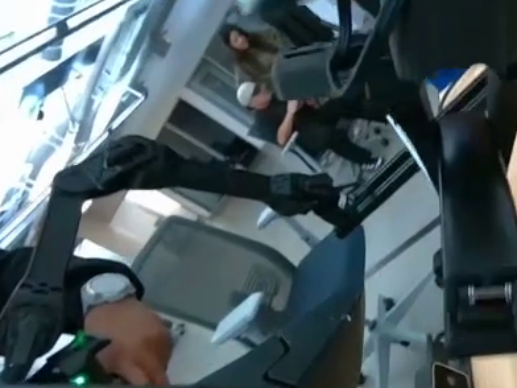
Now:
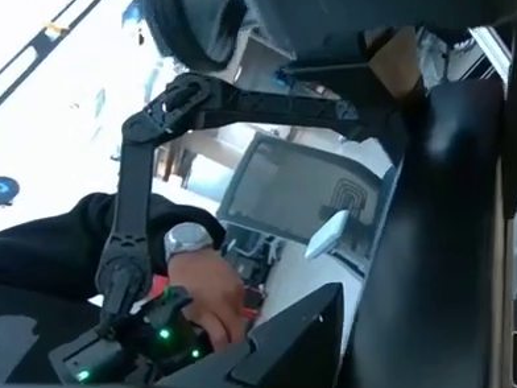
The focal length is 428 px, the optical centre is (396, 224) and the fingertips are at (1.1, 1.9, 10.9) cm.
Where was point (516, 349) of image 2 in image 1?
[437, 378]
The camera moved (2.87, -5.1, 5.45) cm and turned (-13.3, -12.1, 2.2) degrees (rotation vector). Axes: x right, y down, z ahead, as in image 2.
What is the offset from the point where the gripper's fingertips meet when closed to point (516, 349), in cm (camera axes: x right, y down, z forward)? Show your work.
In image 1: (437, 378)
Lens distortion: small
Without the rotation = (437, 378) rotated by (13.3, 12.1, -2.2) degrees = (531, 273)
Shift in y = 273 - 349 = -76 px
Pixels from centre = 273 - 224 = 49 px
Depth = (focal length * move down - pixels from centre * move ahead) / shift = (428 * (-5.1) - 49 * 5.45) / (-76) = (-2182.8 - 267.05) / (-76) = -2449.85 / (-76) = 32.2 cm
Right of the camera = (x - centre x) * depth / focal length = (516 - 396) * 32.2 / 428 = 9.0 cm
Down from the camera = (y - centre y) * depth / focal length = (349 - 224) * 32.2 / 428 = 9.4 cm
From the fingertips = (right, down, depth) - fingertips = (9.0, 9.4, 32.2) - (1.1, 1.9, 10.9) = (7.9, 7.5, 21.3) cm
Is that point where the fingertips would close? no
